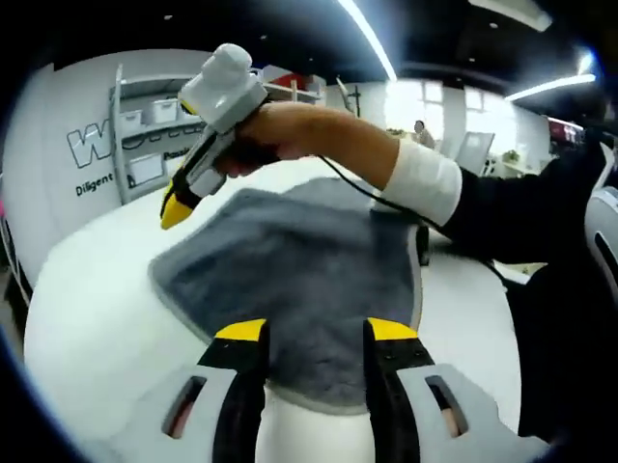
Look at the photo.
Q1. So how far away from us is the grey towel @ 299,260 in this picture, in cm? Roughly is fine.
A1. It's roughly 24 cm from the lens.

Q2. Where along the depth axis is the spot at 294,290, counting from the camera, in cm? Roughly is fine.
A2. 19 cm or so.

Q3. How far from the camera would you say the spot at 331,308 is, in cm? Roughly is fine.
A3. The camera is 17 cm from the spot at 331,308.

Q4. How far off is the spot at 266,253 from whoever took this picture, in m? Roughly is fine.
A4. Looks like 0.25 m.

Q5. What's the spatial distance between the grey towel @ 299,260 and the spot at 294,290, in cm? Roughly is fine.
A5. It comes to 5 cm.

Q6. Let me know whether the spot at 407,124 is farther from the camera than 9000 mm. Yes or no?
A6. no

